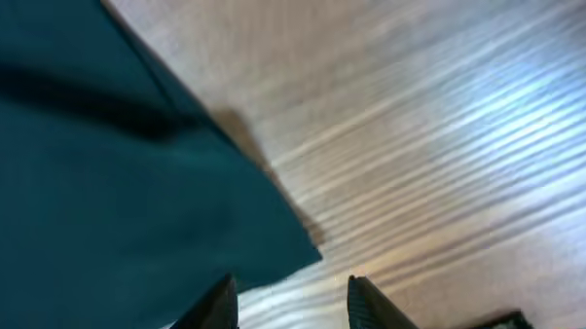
The garment at (137, 209) left of the gripper? (yes/no)
yes

How far must you still advance to be level with the garment at (137, 209)? Tell me briefly.
4.2 inches more.

